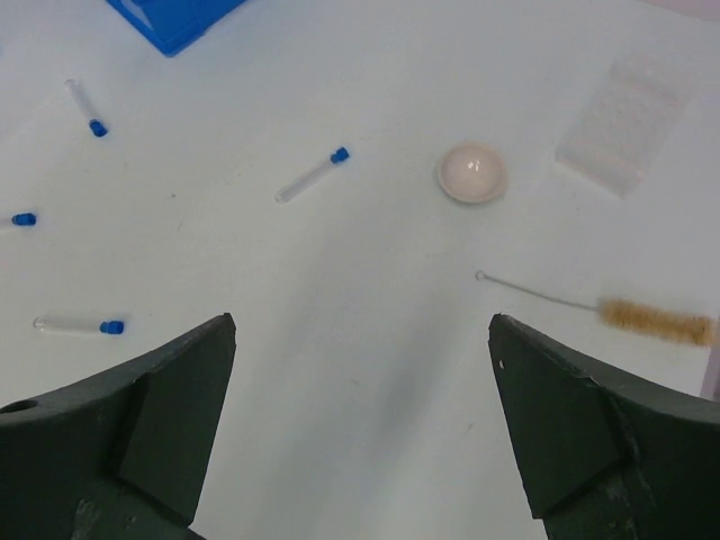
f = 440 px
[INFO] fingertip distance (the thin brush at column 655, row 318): 34.5 cm.
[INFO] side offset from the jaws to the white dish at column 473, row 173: 10.9 cm to the right.
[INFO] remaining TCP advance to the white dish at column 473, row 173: 27.2 cm.
